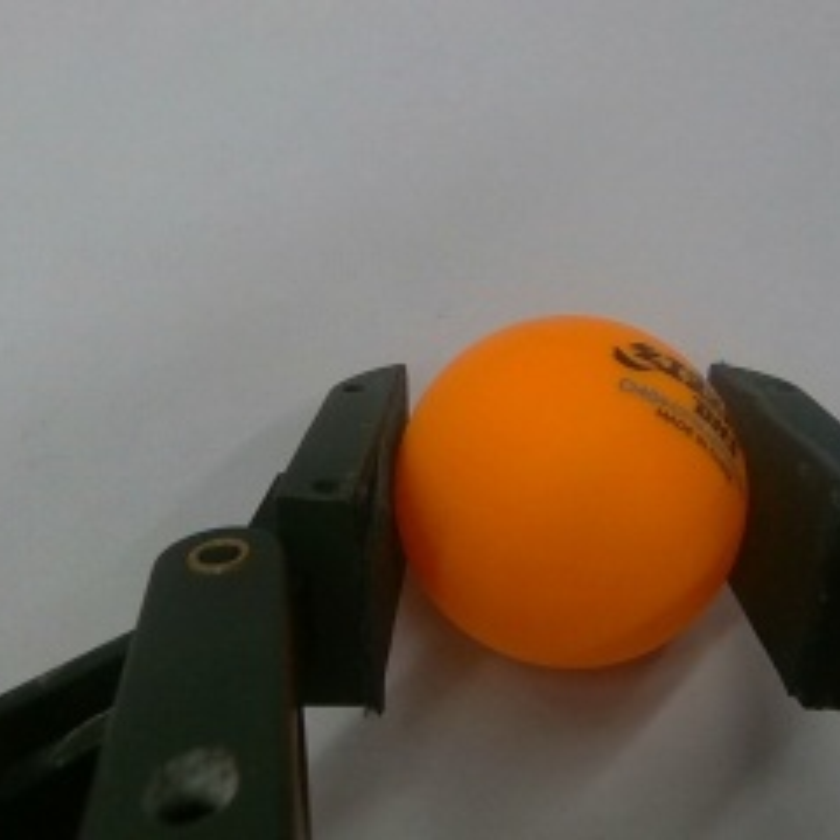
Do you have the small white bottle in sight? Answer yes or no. no
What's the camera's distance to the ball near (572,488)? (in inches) 2.5
